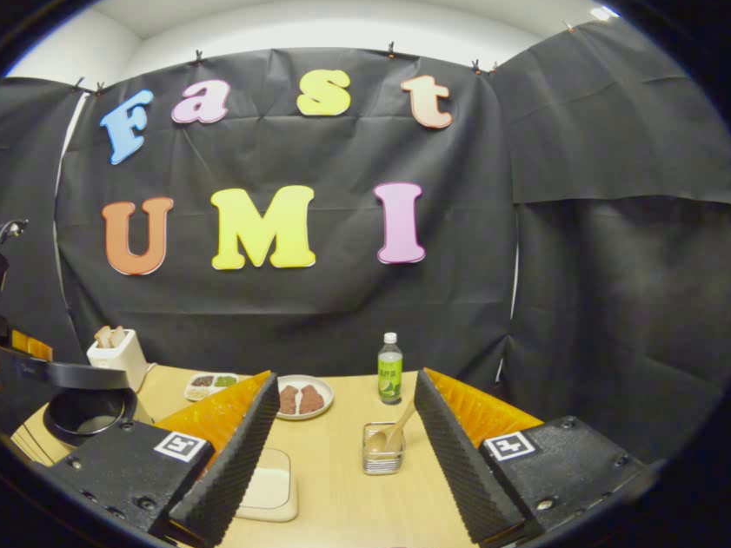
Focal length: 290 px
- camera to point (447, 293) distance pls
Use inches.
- It's about 39.2 inches away.
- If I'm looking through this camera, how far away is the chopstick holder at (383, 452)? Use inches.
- Approximately 16.1 inches.
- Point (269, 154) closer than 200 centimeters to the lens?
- Yep.
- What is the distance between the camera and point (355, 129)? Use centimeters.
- About 88.9 centimeters from the camera.
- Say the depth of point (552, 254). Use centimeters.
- Maybe 82.0 centimeters.
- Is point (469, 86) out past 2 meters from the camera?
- Nope.
